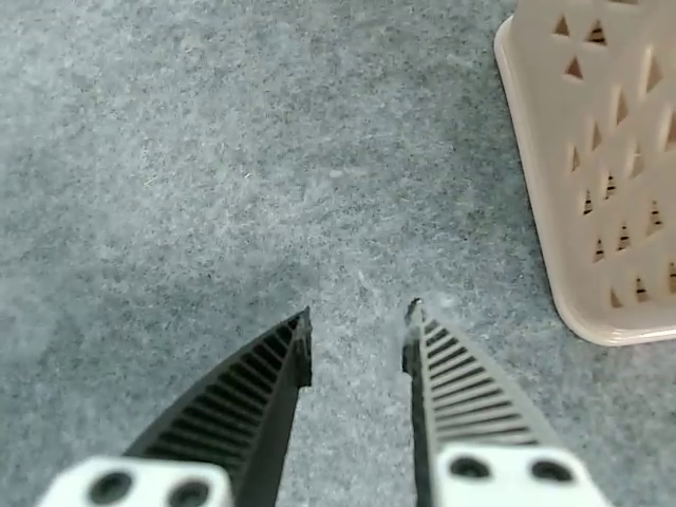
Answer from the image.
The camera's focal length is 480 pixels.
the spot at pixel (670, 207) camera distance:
11 cm
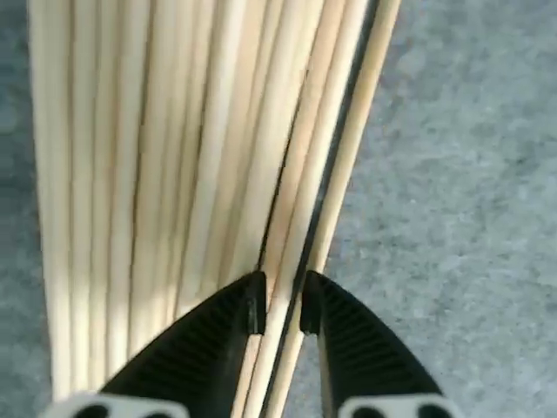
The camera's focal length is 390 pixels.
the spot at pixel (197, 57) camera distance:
11 cm
